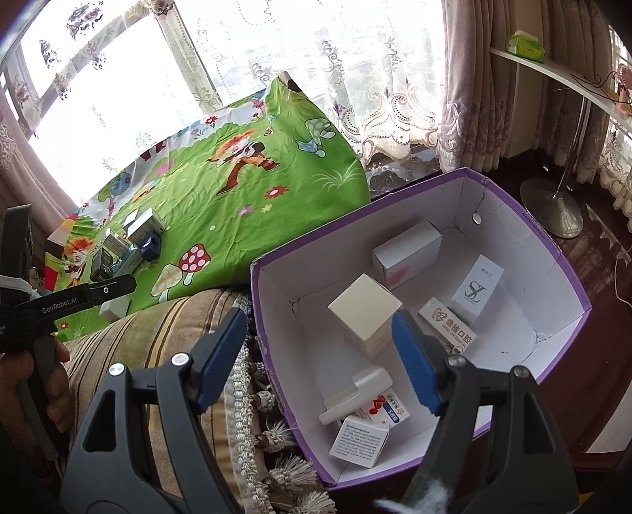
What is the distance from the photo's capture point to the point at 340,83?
0.696m

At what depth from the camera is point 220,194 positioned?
38.1 centimetres

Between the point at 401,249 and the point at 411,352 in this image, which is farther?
the point at 401,249

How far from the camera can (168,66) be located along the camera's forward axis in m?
0.524

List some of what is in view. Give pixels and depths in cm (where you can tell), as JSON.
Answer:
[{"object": "metal stand", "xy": [553, 206]}, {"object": "purple box", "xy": [553, 253]}, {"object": "tasselled fringe", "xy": [273, 435], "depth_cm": 13.3}, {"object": "cream cube carton", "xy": [365, 314], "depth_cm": 21.0}, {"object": "white shelf", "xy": [553, 75]}]

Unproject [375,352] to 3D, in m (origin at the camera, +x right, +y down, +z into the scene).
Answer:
(0.061, 0.118, 0.247)

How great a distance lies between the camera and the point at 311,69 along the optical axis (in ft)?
2.129

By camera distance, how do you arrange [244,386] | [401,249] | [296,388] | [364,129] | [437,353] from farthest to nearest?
1. [364,129]
2. [401,249]
3. [296,388]
4. [244,386]
5. [437,353]

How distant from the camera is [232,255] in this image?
284 mm

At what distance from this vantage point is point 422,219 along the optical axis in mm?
306

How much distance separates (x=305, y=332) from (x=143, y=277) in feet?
0.902

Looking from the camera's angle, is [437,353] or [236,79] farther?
[236,79]

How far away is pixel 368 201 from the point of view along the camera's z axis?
0.959ft

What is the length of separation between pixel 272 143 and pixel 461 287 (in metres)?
0.424

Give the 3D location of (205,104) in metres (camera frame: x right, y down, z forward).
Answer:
(-0.369, -0.455, 0.624)

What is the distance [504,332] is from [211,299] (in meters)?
0.357

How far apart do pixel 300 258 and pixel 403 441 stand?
0.248 m

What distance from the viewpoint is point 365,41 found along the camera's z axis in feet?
1.989
